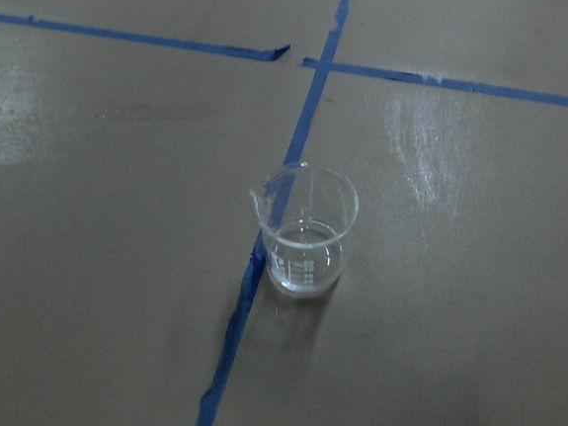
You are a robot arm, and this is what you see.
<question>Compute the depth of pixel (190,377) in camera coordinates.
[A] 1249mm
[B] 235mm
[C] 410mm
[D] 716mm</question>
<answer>B</answer>
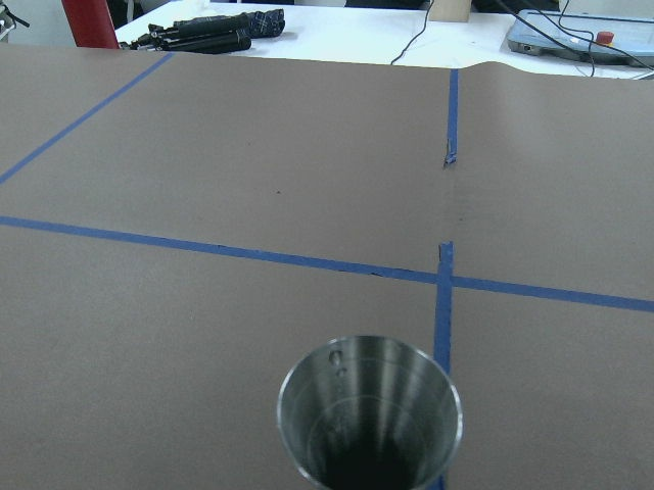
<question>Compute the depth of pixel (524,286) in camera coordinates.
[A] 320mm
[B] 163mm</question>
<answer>A</answer>
